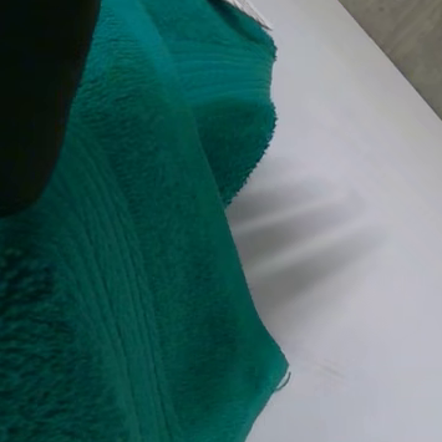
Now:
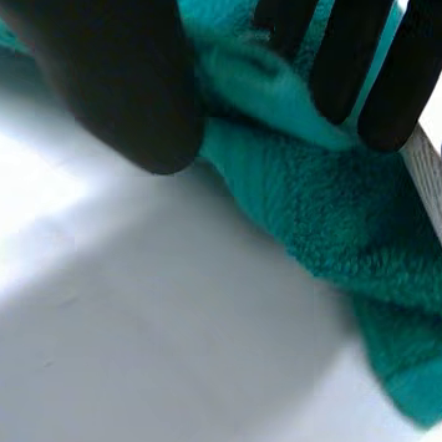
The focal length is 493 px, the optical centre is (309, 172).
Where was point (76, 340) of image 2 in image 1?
out of view
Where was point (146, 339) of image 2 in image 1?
out of view
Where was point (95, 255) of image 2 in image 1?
out of view
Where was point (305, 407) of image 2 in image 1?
out of view
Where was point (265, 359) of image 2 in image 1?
out of view
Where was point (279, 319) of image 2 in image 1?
out of view
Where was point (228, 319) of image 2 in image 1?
out of view
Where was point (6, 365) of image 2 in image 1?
out of view
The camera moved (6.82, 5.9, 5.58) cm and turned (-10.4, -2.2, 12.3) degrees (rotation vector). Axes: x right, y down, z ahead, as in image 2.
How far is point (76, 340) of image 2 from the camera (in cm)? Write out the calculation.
Match in image 1: out of view, so can't triangulate
Depth ~ 11.6 cm
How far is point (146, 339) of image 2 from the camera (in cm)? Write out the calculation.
Match in image 1: out of view, so can't triangulate
Depth ~ 12.4 cm
